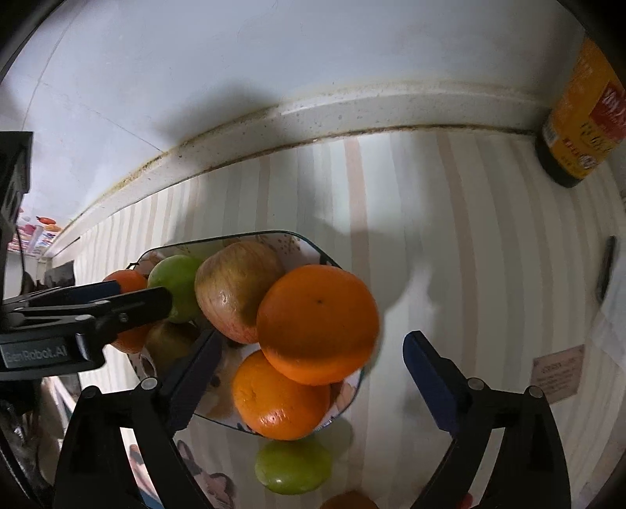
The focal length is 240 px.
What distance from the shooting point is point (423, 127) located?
0.173 meters

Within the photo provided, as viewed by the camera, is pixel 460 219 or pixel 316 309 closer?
pixel 316 309

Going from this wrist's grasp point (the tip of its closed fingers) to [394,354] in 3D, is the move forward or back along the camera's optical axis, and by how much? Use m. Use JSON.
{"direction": "forward", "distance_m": 0.029}

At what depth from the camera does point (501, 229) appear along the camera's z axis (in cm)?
14.3

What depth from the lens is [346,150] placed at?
19.3 cm

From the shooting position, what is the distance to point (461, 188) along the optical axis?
15.8cm

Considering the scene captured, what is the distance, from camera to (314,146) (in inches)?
8.00

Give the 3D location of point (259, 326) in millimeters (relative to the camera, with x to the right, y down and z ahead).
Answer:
(-25, 30, 116)

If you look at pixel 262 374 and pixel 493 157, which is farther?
pixel 493 157

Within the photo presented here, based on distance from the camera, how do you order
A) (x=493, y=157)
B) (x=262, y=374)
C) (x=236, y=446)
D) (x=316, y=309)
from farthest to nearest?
(x=236, y=446)
(x=493, y=157)
(x=262, y=374)
(x=316, y=309)

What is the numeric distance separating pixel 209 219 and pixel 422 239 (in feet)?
0.655

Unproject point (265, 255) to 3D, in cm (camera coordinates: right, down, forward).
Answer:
(-2.7, -0.6, 14.3)

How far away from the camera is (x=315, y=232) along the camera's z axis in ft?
0.626

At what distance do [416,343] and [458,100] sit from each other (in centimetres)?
18.9

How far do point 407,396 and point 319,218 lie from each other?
0.507 feet

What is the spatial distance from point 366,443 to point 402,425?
3.3cm

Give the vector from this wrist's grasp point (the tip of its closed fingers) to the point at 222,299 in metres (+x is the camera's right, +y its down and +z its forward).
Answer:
(-0.051, -0.018, 0.000)

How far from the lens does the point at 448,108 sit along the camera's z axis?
0.479 feet

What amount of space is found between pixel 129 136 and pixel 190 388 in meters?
0.250

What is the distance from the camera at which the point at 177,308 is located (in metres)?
0.154

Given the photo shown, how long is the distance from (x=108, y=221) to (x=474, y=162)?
0.537m

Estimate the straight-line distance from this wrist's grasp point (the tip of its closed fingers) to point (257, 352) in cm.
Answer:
4.2

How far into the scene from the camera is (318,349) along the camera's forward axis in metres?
0.100

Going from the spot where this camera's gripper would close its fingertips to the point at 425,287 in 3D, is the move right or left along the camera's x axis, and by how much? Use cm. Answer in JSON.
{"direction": "right", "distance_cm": 8.1}

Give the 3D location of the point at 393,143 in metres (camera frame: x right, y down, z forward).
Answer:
(0.070, -0.105, 0.180)

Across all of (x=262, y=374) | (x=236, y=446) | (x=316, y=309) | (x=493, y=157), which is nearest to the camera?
(x=316, y=309)

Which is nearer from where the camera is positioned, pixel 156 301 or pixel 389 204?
pixel 156 301
